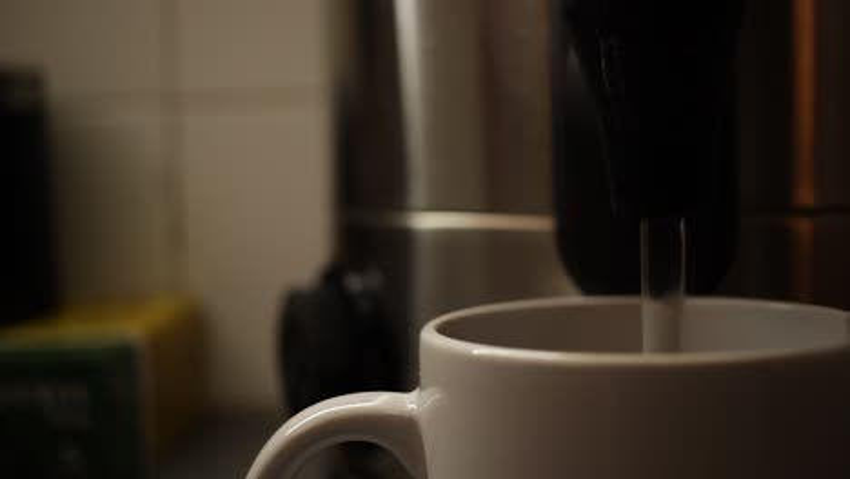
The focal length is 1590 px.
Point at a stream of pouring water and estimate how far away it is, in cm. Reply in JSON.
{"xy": [662, 282], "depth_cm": 27.6}
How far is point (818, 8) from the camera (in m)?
0.30
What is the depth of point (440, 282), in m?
0.34
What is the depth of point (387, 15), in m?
0.35
